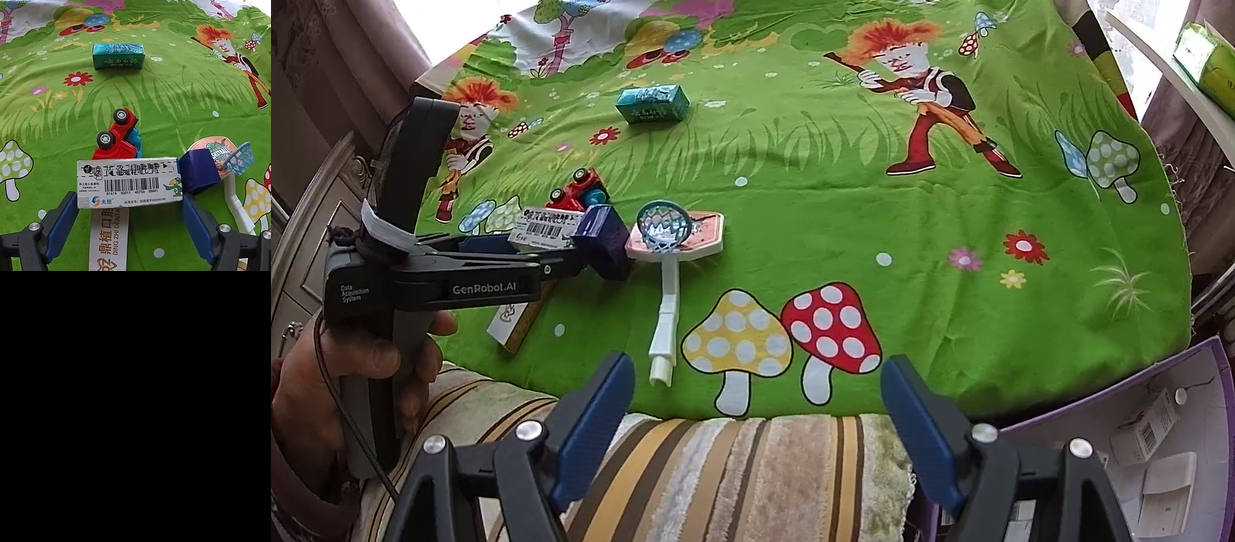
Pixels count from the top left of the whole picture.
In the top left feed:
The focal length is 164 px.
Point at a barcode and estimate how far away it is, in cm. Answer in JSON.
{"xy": [127, 183], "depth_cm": 10.8}
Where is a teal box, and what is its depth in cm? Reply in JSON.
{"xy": [118, 55], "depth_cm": 18.9}
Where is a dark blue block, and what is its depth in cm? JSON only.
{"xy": [199, 174], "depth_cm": 10.7}
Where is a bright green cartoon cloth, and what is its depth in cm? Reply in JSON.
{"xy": [185, 99], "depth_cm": 19.6}
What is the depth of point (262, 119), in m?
0.198
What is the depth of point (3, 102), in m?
0.180
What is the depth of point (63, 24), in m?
0.260
